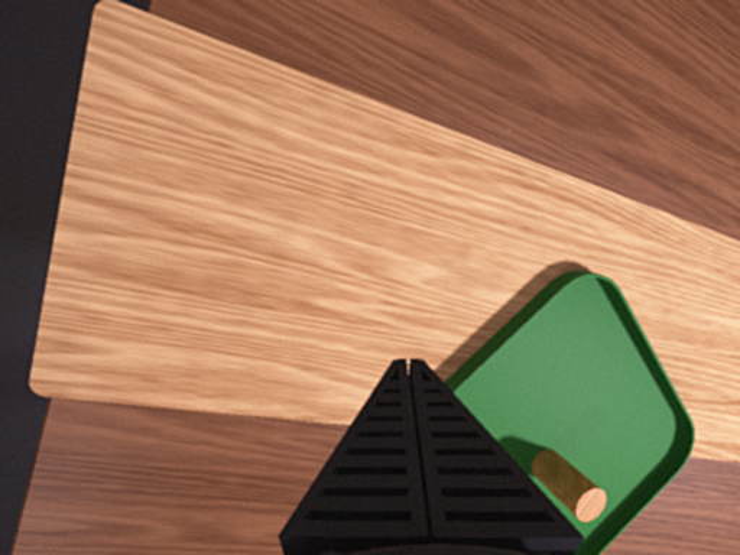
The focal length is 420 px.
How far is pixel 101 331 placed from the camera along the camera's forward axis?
0.23m

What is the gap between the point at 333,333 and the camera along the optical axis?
267 millimetres

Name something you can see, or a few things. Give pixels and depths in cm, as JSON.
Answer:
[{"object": "cylinder", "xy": [568, 484], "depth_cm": 30.7}, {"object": "tray", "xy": [581, 398], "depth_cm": 34.1}]

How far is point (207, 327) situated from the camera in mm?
243

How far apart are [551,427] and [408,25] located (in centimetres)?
30.8

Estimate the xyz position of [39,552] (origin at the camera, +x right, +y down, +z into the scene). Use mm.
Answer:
(-190, 158, 242)

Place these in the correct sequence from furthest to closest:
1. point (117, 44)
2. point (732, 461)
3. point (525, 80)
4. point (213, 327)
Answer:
1. point (732, 461)
2. point (525, 80)
3. point (213, 327)
4. point (117, 44)

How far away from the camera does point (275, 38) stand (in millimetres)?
222

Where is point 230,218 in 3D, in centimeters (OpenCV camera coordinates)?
(-7.8, -3.3, 23.4)

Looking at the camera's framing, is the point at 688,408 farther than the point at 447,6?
Yes

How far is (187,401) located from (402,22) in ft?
0.83

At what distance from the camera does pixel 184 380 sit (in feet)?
0.81

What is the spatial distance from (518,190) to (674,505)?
1.215 feet

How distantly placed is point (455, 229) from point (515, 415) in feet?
0.51

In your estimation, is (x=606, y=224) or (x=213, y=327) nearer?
(x=213, y=327)

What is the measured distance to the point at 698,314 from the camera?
14.43 inches

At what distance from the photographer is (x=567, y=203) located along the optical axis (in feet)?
0.98

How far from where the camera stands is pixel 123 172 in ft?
0.70
